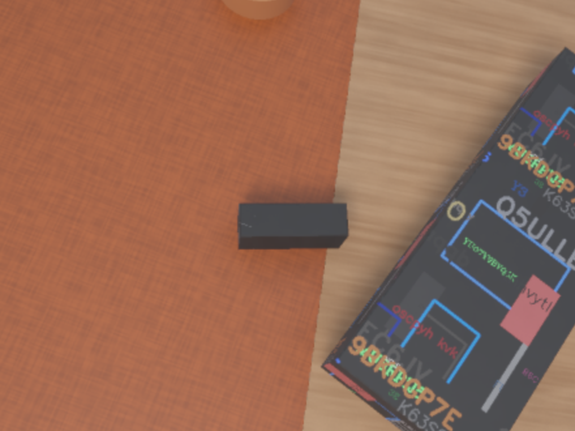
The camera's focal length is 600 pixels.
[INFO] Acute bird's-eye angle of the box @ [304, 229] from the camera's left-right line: 2 deg
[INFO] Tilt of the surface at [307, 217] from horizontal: 0 deg
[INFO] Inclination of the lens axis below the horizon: 71 deg
